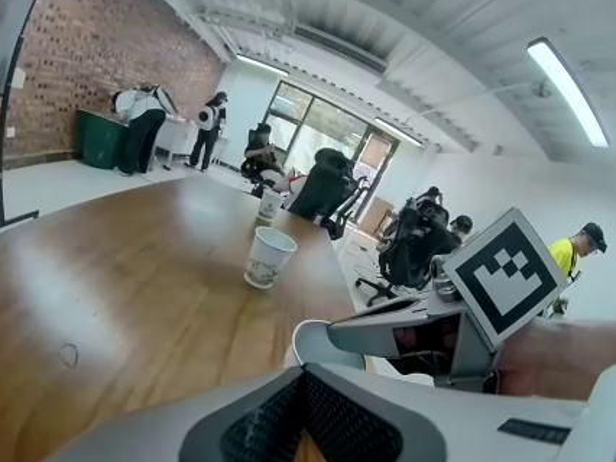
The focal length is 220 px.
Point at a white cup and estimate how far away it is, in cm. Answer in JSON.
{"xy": [272, 248], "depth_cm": 33.3}
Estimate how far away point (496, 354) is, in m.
0.107
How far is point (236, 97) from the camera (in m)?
4.547
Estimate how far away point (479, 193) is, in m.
3.186
